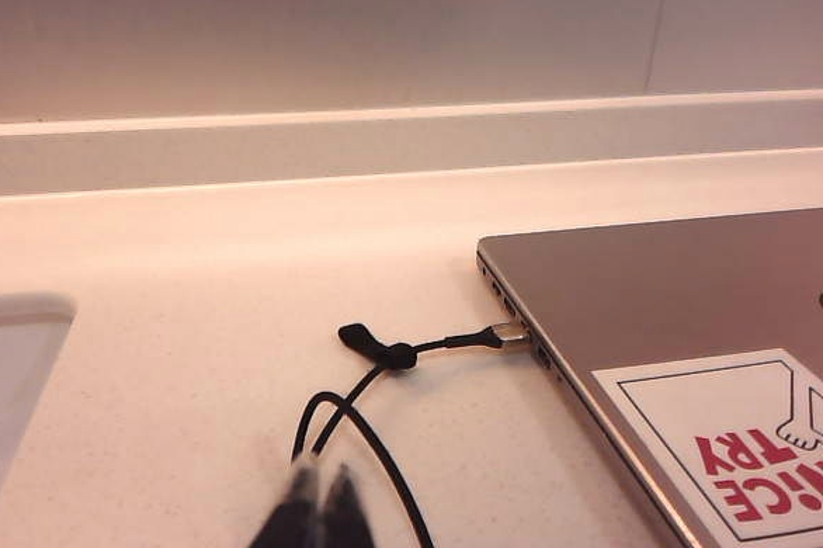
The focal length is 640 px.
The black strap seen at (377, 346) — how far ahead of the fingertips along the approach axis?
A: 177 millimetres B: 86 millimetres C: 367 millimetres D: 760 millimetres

A

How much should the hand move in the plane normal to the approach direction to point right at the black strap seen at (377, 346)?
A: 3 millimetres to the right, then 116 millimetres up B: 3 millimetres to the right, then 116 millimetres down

B

